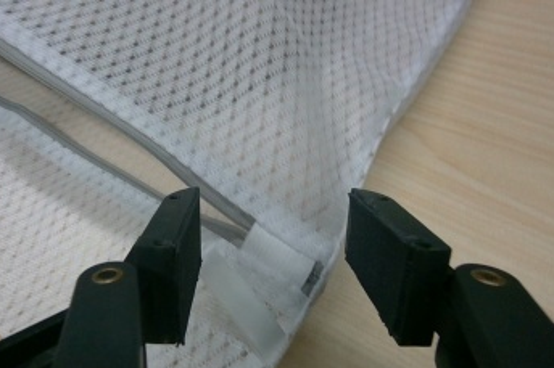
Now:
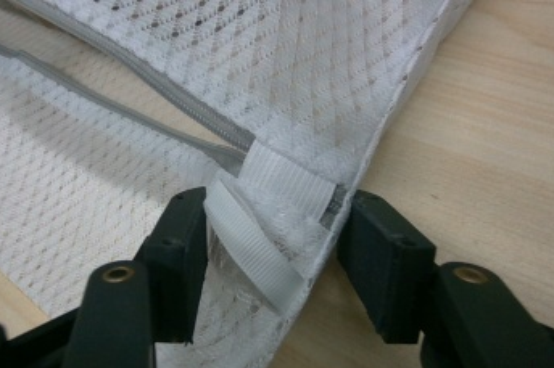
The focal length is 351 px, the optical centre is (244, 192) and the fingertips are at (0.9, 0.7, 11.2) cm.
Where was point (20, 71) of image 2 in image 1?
[18, 125]
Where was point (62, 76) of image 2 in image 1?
[55, 131]
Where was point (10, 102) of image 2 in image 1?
[5, 151]
